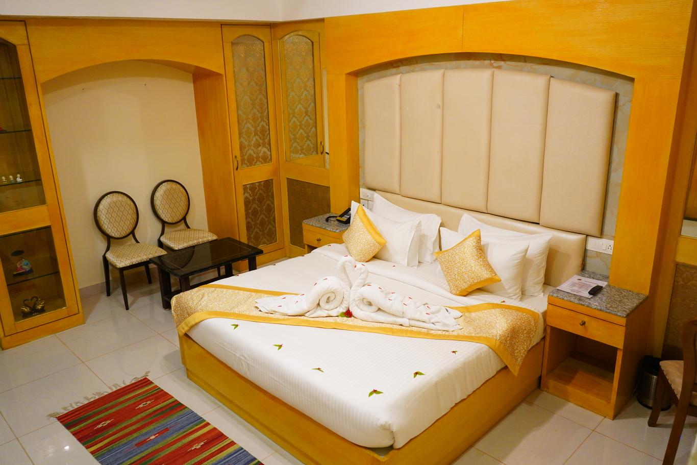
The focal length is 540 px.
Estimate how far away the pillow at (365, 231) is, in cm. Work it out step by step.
Edge pixels: (357, 204), (385, 245)
Actual span ≈ 36.7 cm
Apparent span = √((385 - 357)² + (245 - 204)²) = 50 px
Depth = focal length · actual span / apparent span = 540 · 36.7 / 50 = 396.4 cm
